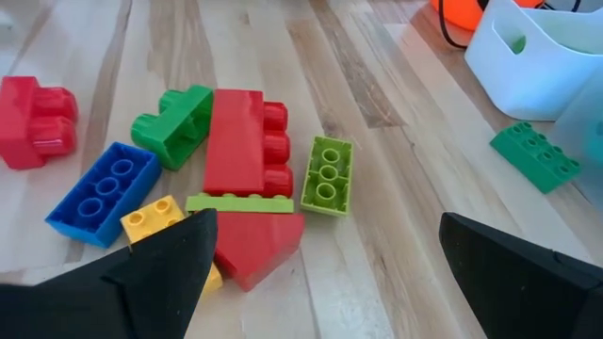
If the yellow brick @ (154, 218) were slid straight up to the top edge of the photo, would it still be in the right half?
No
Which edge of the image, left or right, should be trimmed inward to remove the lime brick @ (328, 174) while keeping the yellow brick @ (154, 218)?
Right
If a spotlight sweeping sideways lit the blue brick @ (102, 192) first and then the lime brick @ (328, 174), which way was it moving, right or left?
Right
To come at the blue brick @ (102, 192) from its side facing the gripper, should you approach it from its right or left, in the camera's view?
Right
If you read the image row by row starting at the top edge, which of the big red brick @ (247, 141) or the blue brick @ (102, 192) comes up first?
The big red brick
